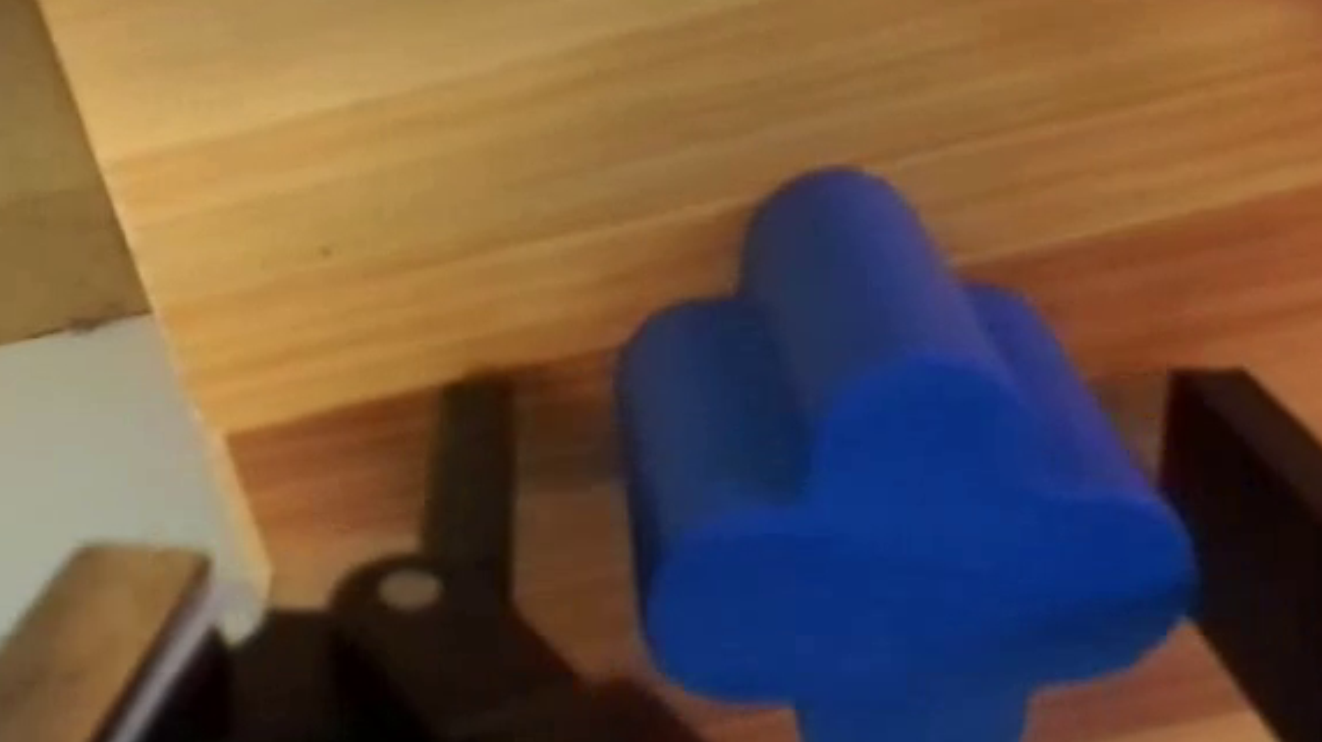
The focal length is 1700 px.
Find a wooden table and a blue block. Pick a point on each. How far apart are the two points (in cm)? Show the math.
Wooden table: pixel (576, 8), depth ≈ 15.0 cm
Blue block: pixel (898, 539), depth ≈ 13.0 cm
Offset across the image ≈ 5.0 cm
Depth offset = 15.0 - 13.0 = 2.0 cm
Straight-line distance = sqrt(offset across the image^2 + depth offset^2) = sqrt(5.0^2 + 2.0^2) = 5.4 cm
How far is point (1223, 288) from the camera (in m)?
0.161
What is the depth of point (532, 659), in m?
0.108
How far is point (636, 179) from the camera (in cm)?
15.6
